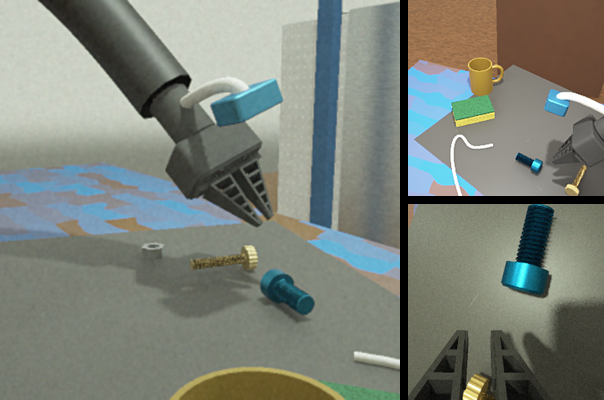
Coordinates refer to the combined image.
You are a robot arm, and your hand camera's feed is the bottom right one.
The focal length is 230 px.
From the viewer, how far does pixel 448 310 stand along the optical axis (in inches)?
7.80

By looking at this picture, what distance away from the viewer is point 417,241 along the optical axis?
20.4 centimetres

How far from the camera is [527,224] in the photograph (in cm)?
16.2

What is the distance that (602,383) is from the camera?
0.175 meters

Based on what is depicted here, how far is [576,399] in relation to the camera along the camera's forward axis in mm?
179

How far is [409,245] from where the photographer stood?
20.6cm
